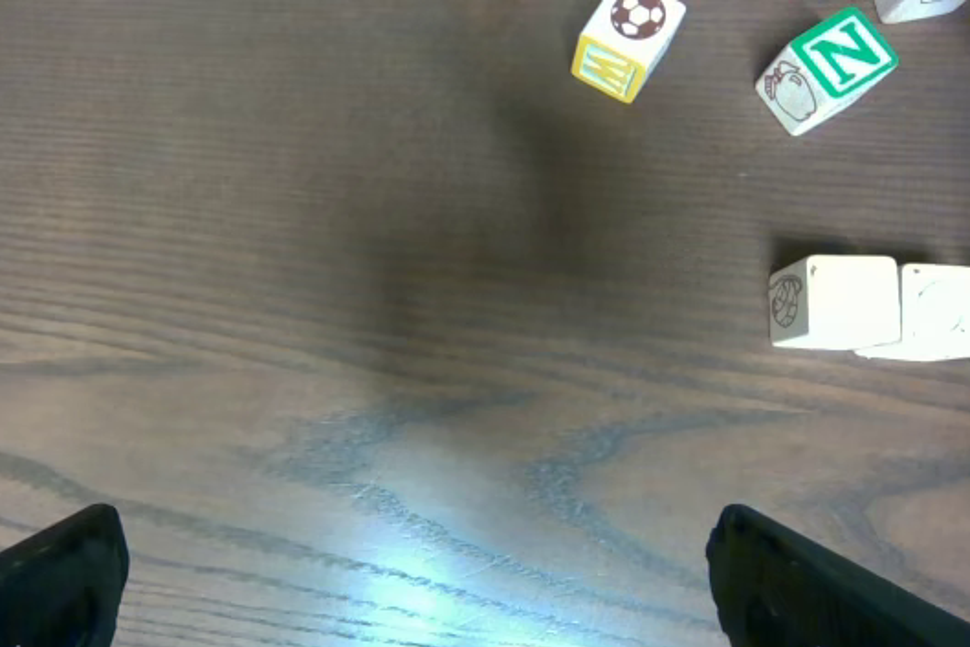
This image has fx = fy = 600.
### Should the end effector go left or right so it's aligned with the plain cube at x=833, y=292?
right

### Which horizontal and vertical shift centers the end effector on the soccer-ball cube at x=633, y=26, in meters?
right: 0.087, up: 0.077

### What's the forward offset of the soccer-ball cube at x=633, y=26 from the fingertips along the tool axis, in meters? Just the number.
0.188

